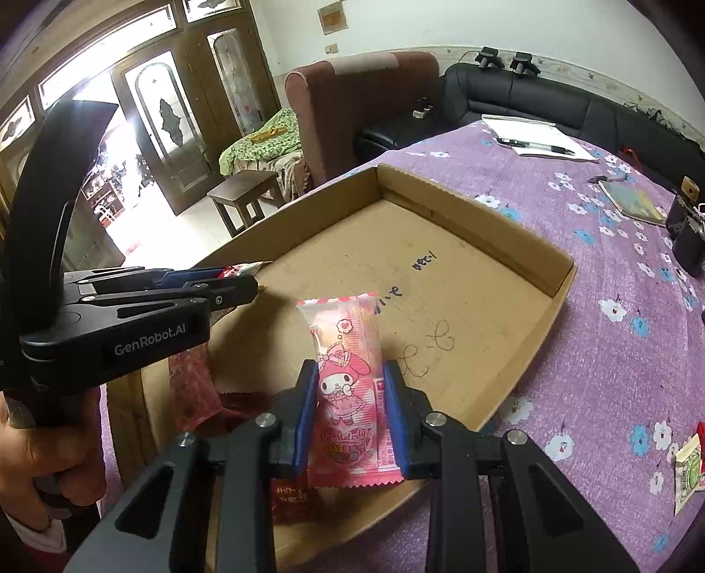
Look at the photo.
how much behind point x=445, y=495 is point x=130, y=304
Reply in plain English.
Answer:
How much farther point x=130, y=304 is than point x=445, y=495 from the camera: 1.3 inches.
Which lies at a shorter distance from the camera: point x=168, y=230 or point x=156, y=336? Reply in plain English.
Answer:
Between point x=156, y=336 and point x=168, y=230, the nearer to the camera turns out to be point x=156, y=336.
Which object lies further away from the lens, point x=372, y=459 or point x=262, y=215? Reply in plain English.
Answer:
In terms of distance to the camera, between point x=372, y=459 and point x=262, y=215 the larger belongs to point x=262, y=215.
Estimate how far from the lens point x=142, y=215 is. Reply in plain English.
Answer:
In camera coordinates, point x=142, y=215 has a depth of 104.6 inches.
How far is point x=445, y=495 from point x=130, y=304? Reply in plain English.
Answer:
The Euclidean distance from point x=445, y=495 to point x=130, y=304 measures 4.7 inches.
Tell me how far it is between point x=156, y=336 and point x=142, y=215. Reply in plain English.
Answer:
Taking depth into account, point x=156, y=336 and point x=142, y=215 are 152.3 inches apart.
